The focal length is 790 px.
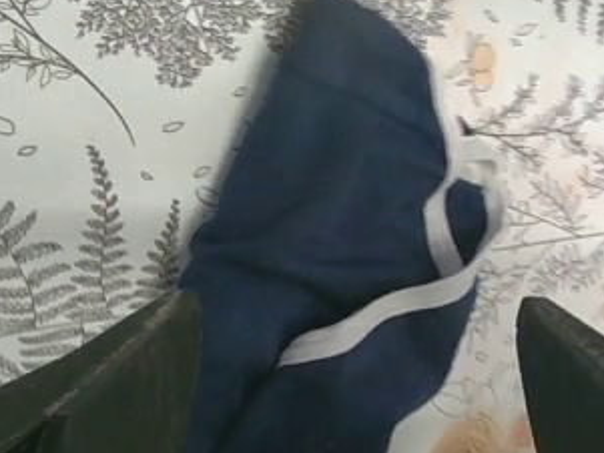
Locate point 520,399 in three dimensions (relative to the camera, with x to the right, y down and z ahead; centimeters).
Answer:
(9.3, 7.4, 33.0)

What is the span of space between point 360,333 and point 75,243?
3.42 inches

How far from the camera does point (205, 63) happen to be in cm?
21.1

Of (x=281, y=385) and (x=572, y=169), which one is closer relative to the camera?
(x=281, y=385)

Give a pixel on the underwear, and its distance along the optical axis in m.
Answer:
(342,253), 0.239 m

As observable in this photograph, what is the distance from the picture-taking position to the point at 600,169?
0.313m

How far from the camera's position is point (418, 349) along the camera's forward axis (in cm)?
25.7

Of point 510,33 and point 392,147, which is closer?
point 392,147

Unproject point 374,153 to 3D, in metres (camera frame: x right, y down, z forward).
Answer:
(0.022, -0.022, 0.235)

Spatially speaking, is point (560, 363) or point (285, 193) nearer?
point (560, 363)

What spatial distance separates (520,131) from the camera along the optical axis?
11.11 inches

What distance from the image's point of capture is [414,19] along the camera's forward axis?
0.242 m

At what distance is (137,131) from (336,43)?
6.0 centimetres

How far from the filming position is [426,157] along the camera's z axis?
248 millimetres

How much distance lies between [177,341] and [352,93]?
112 mm

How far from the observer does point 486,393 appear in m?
0.316

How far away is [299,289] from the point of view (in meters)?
0.235

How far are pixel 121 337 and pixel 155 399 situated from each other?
1.2cm
